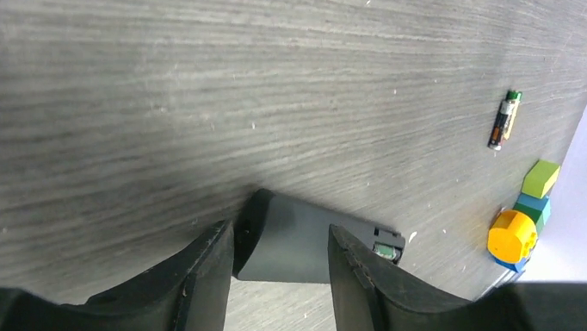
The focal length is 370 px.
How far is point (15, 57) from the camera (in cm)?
8.7
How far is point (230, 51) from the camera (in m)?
0.125
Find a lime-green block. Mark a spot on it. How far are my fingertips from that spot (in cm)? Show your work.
Where the fingertips would meet: pixel (277, 229), depth: about 14.9 cm
Lime-green block: pixel (539, 181), depth: about 46.9 cm
Ahead = object depth - fingertip depth = 46.9 - 14.9 = 32.0 cm
Right of the fingertips: about 32.6 cm
Down from the fingertips: about -2.0 cm
Total distance = sqrt(ahead^2 + right^2 + down^2) = sqrt(32.0^2 + 32.6^2 + (-2.0)^2) = 45.7 cm
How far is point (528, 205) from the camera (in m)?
0.483
